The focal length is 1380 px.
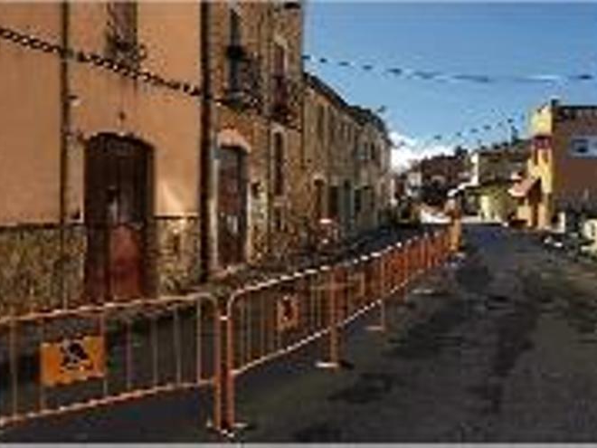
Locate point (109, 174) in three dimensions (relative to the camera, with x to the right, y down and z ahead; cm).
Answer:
(-299, -79, 2197)

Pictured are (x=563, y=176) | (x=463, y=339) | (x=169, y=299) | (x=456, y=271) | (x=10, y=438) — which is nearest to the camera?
(x=10, y=438)

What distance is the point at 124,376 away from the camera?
1311 cm

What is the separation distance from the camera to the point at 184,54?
1024 inches

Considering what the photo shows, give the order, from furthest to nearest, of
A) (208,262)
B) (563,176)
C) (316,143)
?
(563,176)
(316,143)
(208,262)

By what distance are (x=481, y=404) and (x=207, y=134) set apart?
16.0 meters

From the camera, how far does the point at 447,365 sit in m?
14.9

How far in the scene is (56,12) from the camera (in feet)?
62.2

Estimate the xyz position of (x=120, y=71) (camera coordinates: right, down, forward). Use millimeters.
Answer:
(-2803, -2397, 21824)

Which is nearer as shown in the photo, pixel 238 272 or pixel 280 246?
pixel 238 272

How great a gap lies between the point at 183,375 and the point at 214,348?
74 cm

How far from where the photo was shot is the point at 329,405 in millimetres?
11981

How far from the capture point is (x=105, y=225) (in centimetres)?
2172

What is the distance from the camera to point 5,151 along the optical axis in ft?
57.3

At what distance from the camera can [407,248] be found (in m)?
27.5

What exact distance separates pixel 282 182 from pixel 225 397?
26010 mm

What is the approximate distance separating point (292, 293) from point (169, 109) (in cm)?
1069

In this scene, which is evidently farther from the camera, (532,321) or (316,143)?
(316,143)

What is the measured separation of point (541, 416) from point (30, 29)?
9.51 metres

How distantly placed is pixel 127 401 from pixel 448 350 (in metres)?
5.56

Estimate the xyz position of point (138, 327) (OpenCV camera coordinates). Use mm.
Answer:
(-1993, 1288, 17272)

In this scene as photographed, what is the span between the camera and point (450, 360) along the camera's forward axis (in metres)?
15.3

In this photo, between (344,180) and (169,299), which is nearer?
(169,299)
